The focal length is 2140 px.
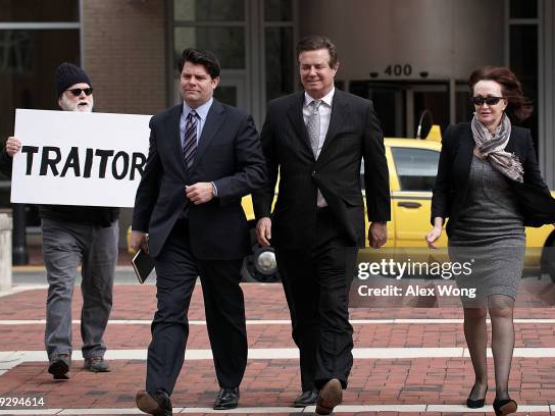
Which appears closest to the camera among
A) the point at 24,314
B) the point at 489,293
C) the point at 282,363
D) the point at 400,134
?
the point at 489,293

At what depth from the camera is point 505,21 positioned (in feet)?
110

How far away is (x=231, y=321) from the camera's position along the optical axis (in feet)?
38.9

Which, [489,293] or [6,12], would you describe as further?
[6,12]

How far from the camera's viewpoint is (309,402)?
1192 cm

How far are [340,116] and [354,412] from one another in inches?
63.2

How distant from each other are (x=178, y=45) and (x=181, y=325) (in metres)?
22.1

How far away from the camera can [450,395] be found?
12355 mm

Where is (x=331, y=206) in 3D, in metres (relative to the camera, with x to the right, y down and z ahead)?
(0.29, -0.01, 11.50)

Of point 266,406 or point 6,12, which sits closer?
point 266,406

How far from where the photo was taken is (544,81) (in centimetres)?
3371

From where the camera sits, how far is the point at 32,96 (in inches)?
1286

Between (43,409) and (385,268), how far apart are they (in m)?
2.16

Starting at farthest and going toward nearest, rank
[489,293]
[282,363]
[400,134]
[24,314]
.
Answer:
[400,134] > [24,314] > [282,363] > [489,293]

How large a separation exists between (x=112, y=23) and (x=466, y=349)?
16.9 metres

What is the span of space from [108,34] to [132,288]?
9416mm

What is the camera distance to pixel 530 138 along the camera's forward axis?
11.5 meters

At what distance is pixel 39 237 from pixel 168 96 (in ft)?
9.70

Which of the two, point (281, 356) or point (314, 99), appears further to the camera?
point (281, 356)

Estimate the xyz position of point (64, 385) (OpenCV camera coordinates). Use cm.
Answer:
(-131, 109, 1318)

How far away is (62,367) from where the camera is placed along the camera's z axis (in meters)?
13.2

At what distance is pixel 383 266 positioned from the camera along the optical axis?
11.4 m

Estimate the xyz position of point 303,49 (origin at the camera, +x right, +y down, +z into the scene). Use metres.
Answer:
(0.14, -0.85, 11.55)
